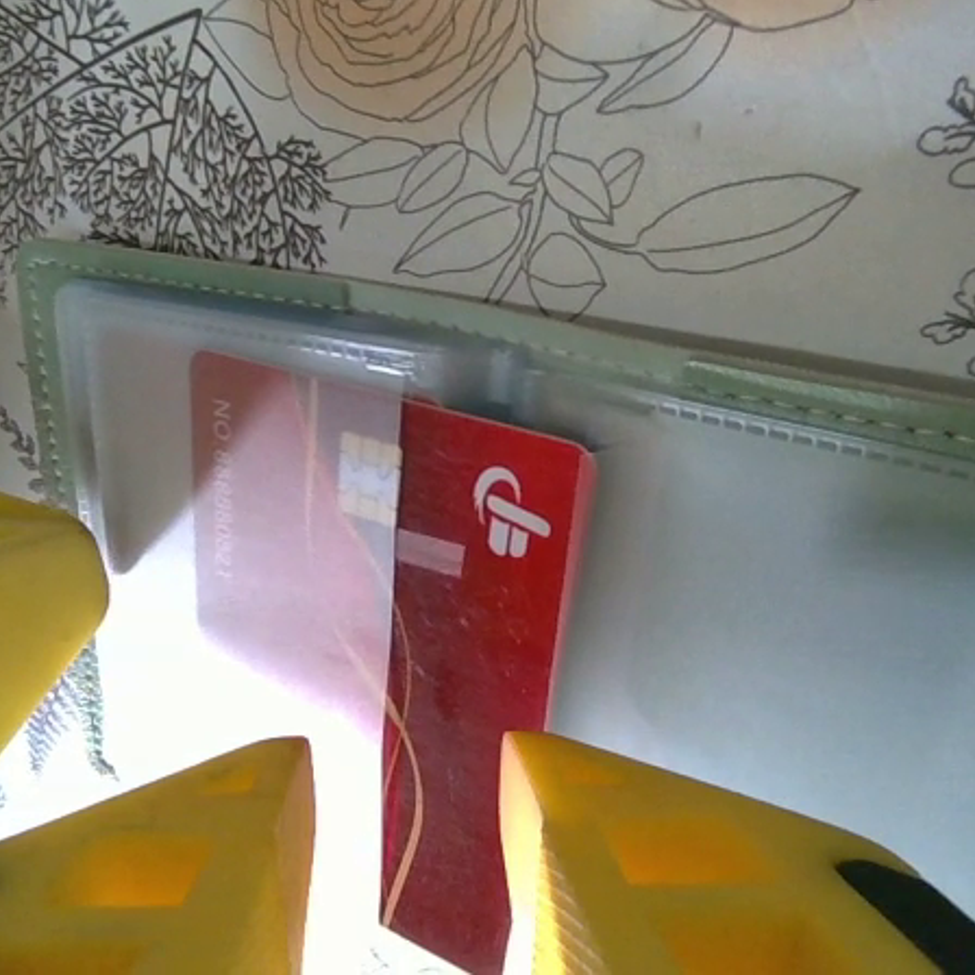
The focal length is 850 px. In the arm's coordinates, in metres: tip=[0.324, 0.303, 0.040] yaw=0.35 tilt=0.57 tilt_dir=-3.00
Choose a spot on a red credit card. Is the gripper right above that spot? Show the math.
Red credit card: at (490, 584)
Where the gripper would land: (477, 699)
Gap right in the picture ≈ 0.001 m
Gap up in the picture ≈ 0.017 m
Picture right, in the arm's axes = (cos(yaw), sin(yaw)) = (cos(0.35), sin(0.35)) = (0.939, 0.343)
Picture up, in the arm's axes = (-sin(yaw), cos(yaw)) = (-0.343, 0.939)
Move = gap right × picture right + gap up × picture up = 0.001 × (0.939, 0.343) + 0.017 × (-0.343, 0.939) = (-0.005, 0.016) m
New position = tip + move = (0.324, 0.303) + (-0.005, 0.016) = (0.319, 0.319) m
Length of the move = √((-0.005)² + 0.016²) = 0.017 m
Lined up (within 0.02 m)? 0.017 < 0.02, so yes
